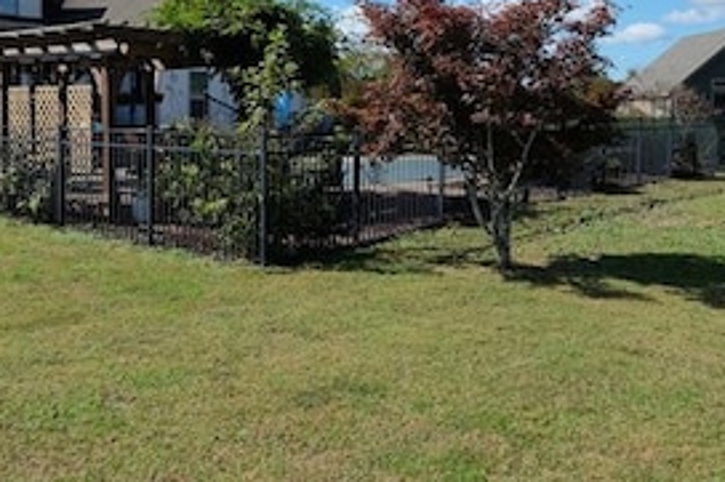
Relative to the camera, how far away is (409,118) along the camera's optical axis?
817 cm

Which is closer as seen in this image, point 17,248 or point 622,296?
point 622,296

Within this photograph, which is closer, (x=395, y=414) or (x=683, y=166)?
(x=395, y=414)

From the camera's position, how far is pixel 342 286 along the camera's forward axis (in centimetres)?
778

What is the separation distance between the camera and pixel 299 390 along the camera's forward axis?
4.96 meters

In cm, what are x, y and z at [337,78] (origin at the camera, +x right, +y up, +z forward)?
(-44, 275, 1424)

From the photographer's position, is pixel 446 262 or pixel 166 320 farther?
pixel 446 262

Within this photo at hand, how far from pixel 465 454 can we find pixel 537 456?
0.33 m

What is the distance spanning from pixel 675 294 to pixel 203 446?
505cm

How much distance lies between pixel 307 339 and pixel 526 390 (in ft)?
5.35

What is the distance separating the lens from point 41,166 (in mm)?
11036

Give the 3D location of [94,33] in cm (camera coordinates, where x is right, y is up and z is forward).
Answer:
(-353, 273, 1087)

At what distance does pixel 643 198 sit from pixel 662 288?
8.61 metres

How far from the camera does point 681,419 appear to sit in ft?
15.3

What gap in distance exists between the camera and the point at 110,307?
676 cm

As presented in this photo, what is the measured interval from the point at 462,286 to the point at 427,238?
2752 millimetres

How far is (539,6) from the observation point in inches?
309

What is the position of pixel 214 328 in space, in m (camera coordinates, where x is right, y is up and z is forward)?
(-1.07, -0.62, 6.22)

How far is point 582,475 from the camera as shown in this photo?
3972 millimetres

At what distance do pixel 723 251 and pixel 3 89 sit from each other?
1077 centimetres

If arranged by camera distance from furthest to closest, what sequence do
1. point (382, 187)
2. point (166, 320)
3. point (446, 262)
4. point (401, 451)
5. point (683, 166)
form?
point (683, 166) → point (382, 187) → point (446, 262) → point (166, 320) → point (401, 451)

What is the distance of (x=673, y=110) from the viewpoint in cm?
2545

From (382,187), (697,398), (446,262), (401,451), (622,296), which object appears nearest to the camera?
(401,451)
